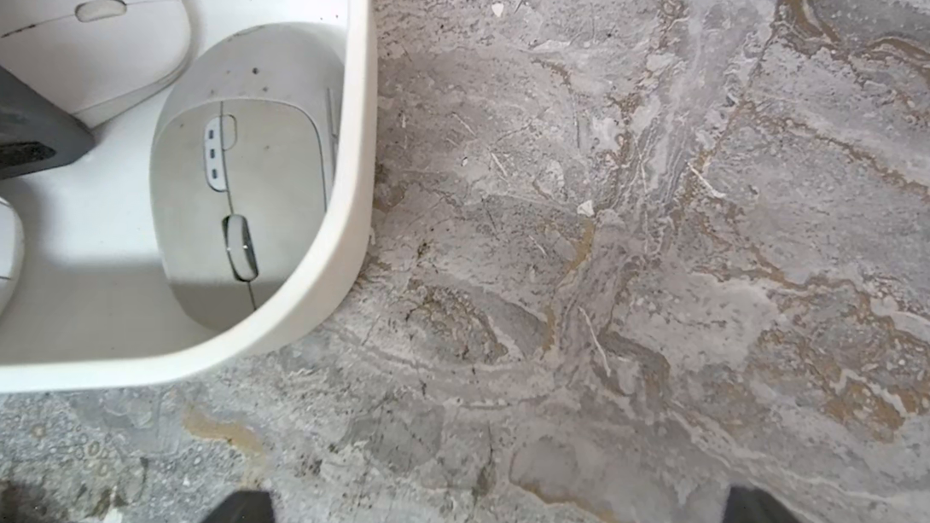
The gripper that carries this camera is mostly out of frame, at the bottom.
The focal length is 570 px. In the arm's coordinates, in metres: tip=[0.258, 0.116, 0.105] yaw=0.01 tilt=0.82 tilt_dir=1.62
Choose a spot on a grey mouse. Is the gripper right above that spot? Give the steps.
Grey mouse: at (244, 167)
Spot straight below the gripper: (521, 471)
Gap right in the image ≈ -0.083 m
Gap up in the image ≈ 0.082 m
Image right, in the arm's axes = (cos(yaw), sin(yaw)) = (cos(0.01), sin(0.01)) = (1.000, 0.010)
Image up, in the arm's axes = (-sin(yaw), cos(yaw)) = (-0.010, 1.000)
Move = gap right · image right + gap up · image up = -0.083 · (1.000, 0.010) + 0.082 · (-0.010, 1.000) = (-0.084, 0.081) m
Target = tip + move = (0.258, 0.116) + (-0.084, 0.081) = (0.174, 0.197) m
Distance to move = √((-0.084)² + 0.081²) = 0.117 m
Lined up (within 0.02 m)? 0.117 ≥ 0.02, so no
